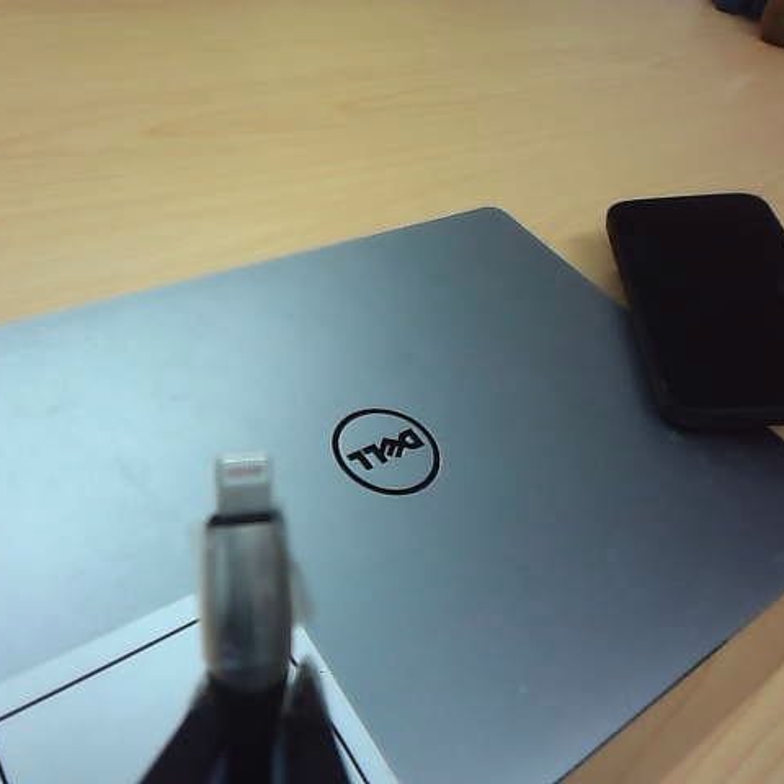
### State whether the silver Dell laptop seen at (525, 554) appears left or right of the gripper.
right

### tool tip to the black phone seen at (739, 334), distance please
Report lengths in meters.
0.312 m

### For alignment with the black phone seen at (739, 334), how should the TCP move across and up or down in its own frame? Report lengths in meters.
right 0.188 m, then down 0.059 m

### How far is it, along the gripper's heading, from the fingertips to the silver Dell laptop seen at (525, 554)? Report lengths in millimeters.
128 mm

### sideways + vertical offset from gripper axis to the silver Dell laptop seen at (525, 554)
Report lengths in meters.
right 0.072 m, then down 0.089 m

